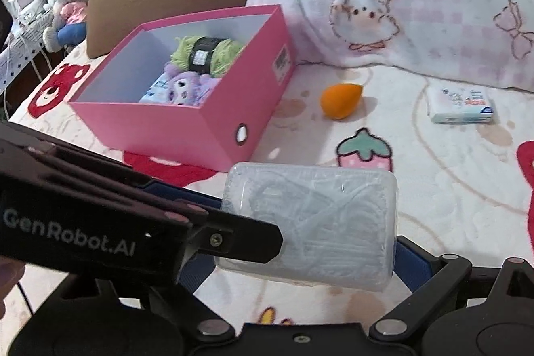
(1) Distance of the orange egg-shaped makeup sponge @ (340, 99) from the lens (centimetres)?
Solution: The depth is 34.1 centimetres.
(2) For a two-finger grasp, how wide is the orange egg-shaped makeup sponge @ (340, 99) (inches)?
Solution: About 1.8 inches.
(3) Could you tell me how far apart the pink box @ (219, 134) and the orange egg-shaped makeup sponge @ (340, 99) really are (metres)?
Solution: Roughly 0.144 metres.
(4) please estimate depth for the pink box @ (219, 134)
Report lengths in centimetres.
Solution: The pink box @ (219, 134) sits about 29.2 centimetres away.
